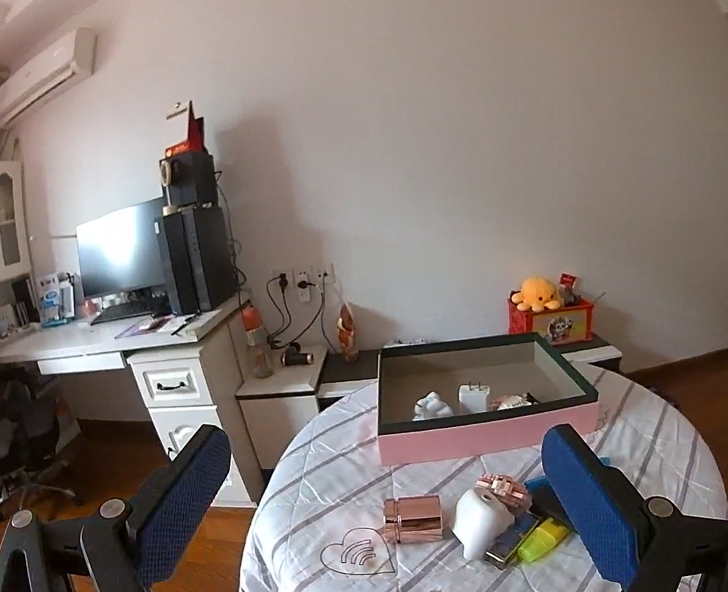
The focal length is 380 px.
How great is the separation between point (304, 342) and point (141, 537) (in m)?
1.555

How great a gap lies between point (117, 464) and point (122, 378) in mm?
469

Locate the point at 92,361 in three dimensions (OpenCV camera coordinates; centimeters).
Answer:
(-96.4, 21.1, 106.6)

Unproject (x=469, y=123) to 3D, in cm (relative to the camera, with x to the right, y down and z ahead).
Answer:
(42.1, -71.6, 139.4)

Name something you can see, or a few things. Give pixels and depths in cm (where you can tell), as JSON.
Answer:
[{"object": "rose-gold cylinder", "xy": [413, 520], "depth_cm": 28.5}, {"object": "white charger", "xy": [472, 397], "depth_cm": 45.4}, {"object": "pink box", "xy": [484, 436], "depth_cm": 40.1}, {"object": "office chair", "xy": [6, 436]}]

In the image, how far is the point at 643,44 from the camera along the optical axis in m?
1.223

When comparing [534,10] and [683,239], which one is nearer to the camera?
[534,10]

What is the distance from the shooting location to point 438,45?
1.324 meters

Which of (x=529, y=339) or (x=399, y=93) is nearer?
(x=529, y=339)

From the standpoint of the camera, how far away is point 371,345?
160.2 centimetres

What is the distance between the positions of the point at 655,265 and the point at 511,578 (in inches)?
73.80

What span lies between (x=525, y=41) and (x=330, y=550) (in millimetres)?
1865

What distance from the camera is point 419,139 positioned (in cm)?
141.7

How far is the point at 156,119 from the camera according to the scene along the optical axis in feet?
4.641

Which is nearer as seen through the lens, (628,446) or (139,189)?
(628,446)

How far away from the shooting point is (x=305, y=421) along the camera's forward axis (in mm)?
1273

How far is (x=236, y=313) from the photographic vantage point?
137.3 cm

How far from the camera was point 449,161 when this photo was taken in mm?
1431
